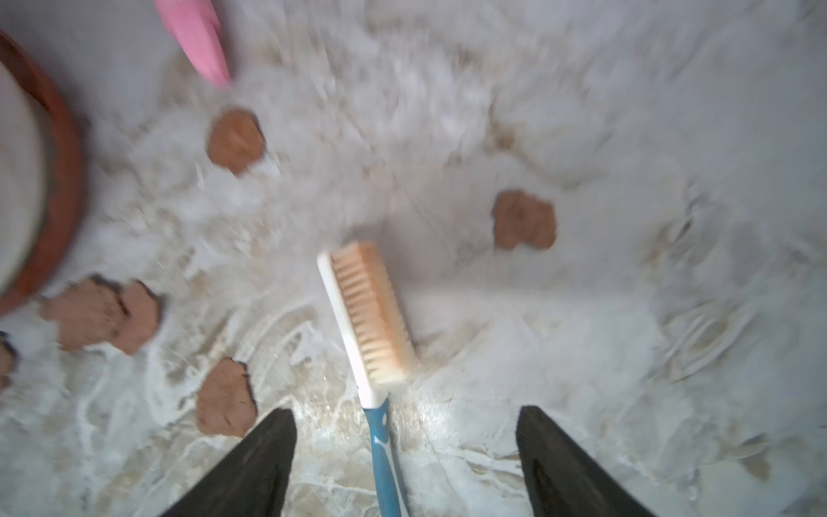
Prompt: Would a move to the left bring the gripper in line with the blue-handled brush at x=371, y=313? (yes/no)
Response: Yes.

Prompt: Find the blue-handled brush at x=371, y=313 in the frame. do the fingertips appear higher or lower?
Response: Lower.

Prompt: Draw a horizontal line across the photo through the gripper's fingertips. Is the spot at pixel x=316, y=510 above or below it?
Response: Below.

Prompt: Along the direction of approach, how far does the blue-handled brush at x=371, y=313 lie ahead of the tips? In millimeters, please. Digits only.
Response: 72

